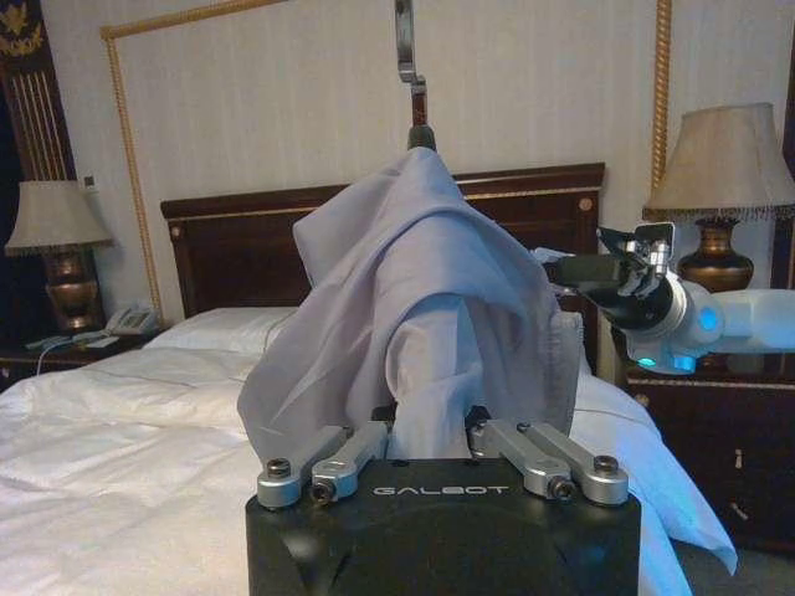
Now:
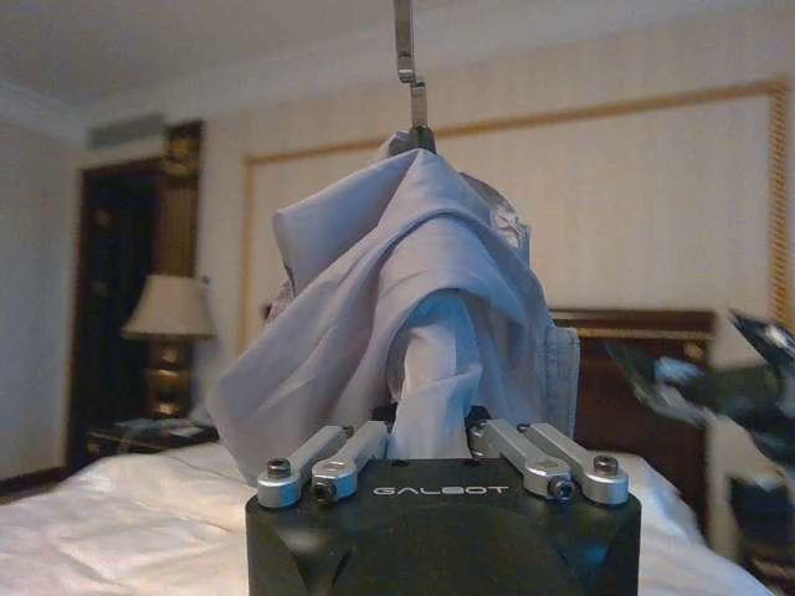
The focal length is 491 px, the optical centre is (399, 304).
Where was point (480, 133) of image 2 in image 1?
out of view
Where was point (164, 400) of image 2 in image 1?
[73, 314]
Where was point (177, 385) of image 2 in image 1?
[83, 298]
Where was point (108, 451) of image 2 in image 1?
[23, 373]
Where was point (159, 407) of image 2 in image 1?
[70, 323]
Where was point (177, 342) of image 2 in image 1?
[72, 252]
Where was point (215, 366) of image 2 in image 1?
[122, 273]
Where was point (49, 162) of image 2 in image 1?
out of view
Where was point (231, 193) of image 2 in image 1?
[94, 75]
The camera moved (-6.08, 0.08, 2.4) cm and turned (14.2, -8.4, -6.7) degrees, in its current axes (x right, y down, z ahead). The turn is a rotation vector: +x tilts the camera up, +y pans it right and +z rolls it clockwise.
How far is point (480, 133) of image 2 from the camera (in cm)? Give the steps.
In image 1: out of view, so can't triangulate
Estimated depth ≈ 212.6 cm
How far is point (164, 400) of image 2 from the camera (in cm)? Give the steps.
In image 1: (73, 314)
Lens distortion: small
With the camera's turn undone = (73, 314) rotated by (-14.2, 8.4, 6.7) degrees = (156, 400)
Parallax in x = 156 - 164 = -8 px, too small to triangulate
Estimated depth ≈ 250.9 cm
